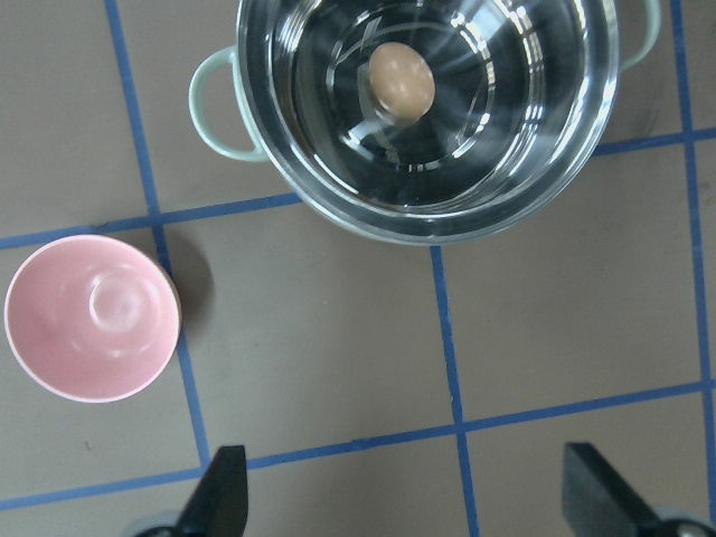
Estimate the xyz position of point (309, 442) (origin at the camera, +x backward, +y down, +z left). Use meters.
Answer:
(-0.480, 0.162, 0.050)

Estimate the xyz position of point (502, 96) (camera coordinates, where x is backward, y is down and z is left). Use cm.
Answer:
(-40.1, -13.2, -10.8)

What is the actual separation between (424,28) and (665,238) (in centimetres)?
28.9

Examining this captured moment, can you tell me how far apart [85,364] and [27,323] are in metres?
0.06

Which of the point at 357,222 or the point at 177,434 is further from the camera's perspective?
the point at 177,434

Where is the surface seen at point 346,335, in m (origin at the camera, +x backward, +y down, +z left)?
(-0.469, 0.061, 0.015)

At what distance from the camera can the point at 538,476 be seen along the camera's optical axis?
0.50 meters

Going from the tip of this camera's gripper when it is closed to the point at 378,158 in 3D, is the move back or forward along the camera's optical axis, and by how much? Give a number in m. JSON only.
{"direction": "forward", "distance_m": 0.247}

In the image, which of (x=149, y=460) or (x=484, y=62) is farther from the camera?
(x=149, y=460)

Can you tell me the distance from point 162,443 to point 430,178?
337 millimetres

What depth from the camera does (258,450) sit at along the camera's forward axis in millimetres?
479

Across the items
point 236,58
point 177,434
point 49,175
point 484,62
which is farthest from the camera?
point 177,434

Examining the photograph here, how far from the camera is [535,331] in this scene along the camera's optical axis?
47.8cm

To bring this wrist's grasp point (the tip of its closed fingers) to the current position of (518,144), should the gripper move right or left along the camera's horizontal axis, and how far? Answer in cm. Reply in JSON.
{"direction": "right", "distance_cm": 10.5}

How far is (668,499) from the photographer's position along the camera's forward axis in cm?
50.5

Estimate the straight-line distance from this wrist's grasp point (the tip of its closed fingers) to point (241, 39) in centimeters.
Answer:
25.9

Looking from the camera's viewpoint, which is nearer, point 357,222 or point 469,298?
point 357,222

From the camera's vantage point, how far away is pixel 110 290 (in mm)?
448

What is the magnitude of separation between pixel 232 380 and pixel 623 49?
1.493 ft

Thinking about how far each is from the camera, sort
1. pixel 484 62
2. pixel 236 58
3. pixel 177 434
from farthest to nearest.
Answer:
pixel 177 434, pixel 484 62, pixel 236 58

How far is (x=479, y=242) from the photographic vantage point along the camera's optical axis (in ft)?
1.53

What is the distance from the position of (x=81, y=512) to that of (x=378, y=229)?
0.40 meters

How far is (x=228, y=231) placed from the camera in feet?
1.49

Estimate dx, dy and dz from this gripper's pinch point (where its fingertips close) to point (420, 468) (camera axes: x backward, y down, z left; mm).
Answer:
(-328, 131, -42)

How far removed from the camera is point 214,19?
0.43m

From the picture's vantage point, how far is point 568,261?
47.2 centimetres

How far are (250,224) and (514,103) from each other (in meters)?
0.24
